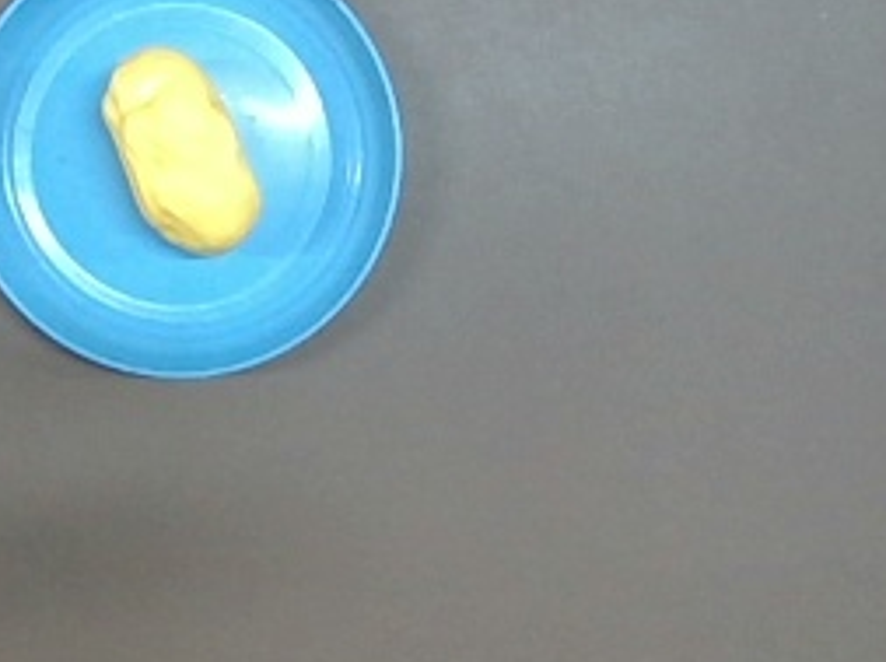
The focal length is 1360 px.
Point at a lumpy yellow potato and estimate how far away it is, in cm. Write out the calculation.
Position in the image: (166, 117)
Edge pixels: (144, 51), (219, 251)
Apparent size = √((219 - 144)² + (251 - 51)²) = 214 px
Physical size ≈ 9.0 cm
Depth = focal length × physical size / apparent size = 1360 × 9.0 / 214 = 57.2 cm
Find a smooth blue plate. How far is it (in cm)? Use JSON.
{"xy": [64, 243], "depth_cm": 61.8}
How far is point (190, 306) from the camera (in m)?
0.62
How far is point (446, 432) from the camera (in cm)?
63.7
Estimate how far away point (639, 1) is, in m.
0.62
